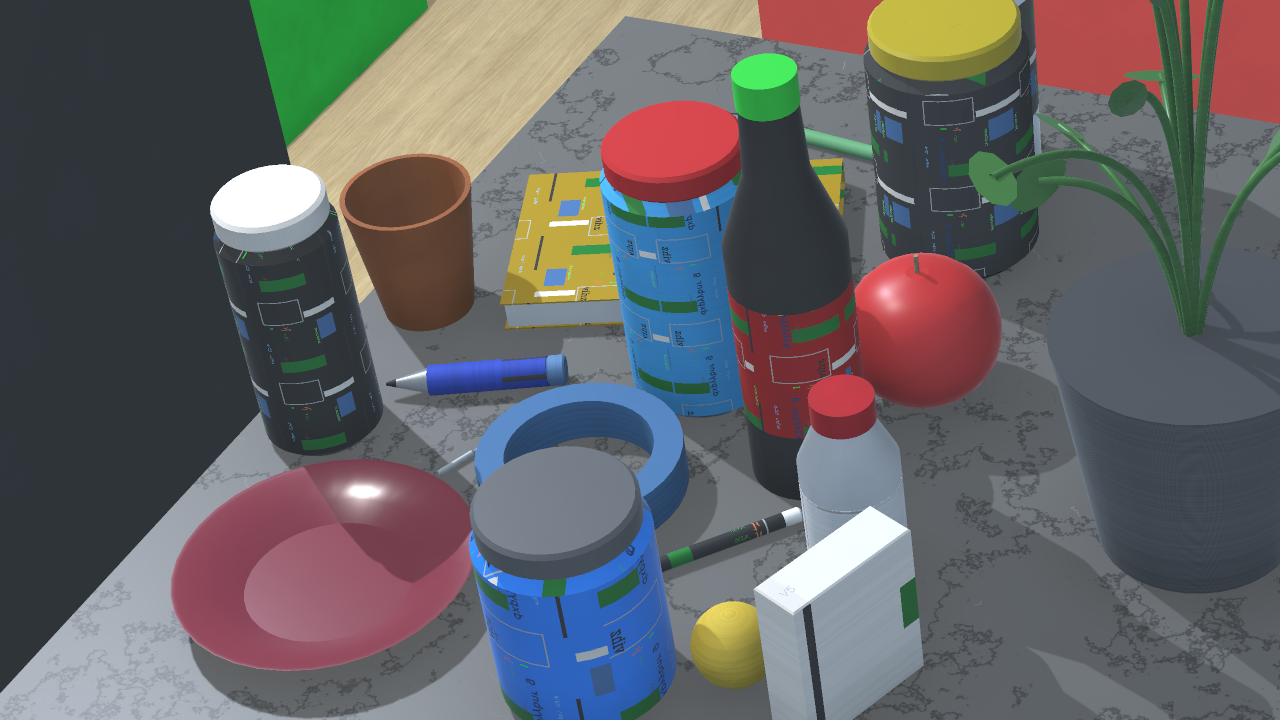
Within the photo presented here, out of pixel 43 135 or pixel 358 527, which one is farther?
pixel 43 135

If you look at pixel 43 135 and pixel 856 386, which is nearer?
pixel 856 386

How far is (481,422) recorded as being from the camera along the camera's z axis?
57.42 inches

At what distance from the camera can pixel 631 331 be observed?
1.420 meters

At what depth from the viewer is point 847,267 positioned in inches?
51.66

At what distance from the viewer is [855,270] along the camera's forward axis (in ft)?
4.985

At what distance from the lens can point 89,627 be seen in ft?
4.502

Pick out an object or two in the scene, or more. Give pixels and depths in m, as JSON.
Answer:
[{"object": "pen", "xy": [731, 539], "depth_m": 1.351}, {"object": "jar", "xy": [296, 309], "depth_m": 1.389}]

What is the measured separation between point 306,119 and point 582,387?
189.7cm

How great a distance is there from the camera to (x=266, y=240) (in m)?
1.365

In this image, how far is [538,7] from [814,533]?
221.7 cm

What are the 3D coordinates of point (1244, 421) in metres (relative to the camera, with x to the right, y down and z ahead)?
(0.260, 0.026, 1.202)

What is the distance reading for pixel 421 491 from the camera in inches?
55.01

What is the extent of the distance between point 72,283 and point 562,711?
69.8 centimetres

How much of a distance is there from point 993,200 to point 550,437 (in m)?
0.381

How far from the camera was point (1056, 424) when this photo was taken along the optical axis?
4.580 feet

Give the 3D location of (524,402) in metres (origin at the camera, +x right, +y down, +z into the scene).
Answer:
(-0.059, 0.022, 1.428)

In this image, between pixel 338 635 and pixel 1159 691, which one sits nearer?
pixel 1159 691
